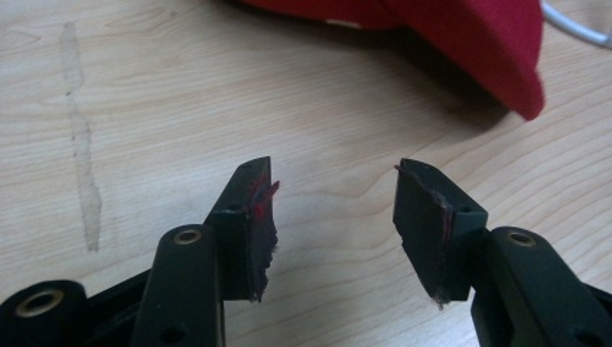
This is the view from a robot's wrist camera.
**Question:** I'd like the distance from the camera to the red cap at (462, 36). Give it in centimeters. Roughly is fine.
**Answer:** 13

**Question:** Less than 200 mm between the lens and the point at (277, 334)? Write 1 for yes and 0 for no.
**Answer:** 1

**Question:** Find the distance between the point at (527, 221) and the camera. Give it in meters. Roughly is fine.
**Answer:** 0.15

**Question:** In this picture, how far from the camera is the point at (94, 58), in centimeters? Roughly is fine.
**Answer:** 18

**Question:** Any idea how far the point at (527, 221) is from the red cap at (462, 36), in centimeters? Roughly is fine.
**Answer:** 9

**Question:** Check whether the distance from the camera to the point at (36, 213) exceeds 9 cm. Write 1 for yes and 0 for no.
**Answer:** 1

